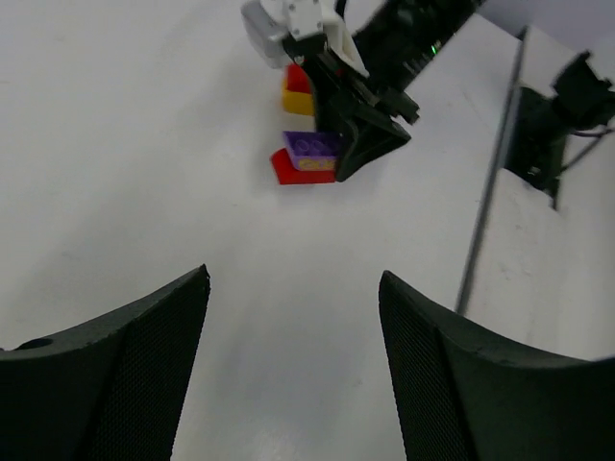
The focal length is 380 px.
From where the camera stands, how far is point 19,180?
0.346m

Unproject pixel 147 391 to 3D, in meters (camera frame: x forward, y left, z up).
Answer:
(0.096, 0.041, -0.041)

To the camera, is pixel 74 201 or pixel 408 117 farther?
pixel 74 201

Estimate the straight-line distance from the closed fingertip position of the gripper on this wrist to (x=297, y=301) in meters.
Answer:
0.241

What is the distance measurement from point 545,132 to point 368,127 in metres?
0.405

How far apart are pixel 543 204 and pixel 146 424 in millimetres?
618

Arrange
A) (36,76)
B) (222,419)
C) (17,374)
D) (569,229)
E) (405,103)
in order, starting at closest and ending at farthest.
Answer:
1. (17,374)
2. (405,103)
3. (222,419)
4. (36,76)
5. (569,229)

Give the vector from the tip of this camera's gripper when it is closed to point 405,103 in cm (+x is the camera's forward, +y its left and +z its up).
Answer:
(14.6, -8.5, 12.0)

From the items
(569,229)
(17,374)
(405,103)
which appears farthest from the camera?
(569,229)

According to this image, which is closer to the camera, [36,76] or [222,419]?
[222,419]

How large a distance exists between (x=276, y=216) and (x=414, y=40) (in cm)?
21.9

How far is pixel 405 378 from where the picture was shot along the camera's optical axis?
109 millimetres

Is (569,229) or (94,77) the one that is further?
(569,229)

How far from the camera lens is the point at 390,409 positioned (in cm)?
37.2

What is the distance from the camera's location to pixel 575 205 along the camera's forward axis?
595 millimetres

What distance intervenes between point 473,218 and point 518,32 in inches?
19.44

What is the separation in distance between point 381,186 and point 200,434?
1.097 ft

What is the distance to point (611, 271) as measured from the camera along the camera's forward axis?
561mm

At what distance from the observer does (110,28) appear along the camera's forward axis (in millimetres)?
439

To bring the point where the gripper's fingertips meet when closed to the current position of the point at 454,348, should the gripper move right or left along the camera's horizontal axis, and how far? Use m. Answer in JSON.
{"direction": "right", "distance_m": 0.036}

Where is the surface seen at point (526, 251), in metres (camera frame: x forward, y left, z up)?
(0.509, -0.300, -0.025)

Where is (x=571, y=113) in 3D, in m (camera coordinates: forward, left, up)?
(0.502, -0.358, 0.161)

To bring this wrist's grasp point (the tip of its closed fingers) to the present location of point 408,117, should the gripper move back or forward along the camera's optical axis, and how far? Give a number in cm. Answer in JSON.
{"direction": "forward", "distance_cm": 16.1}

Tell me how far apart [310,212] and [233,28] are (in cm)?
28.0

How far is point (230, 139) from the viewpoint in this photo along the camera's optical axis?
0.432 m

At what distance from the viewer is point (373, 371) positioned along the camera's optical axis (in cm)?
38.1

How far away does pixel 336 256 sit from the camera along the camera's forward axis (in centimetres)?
41.7
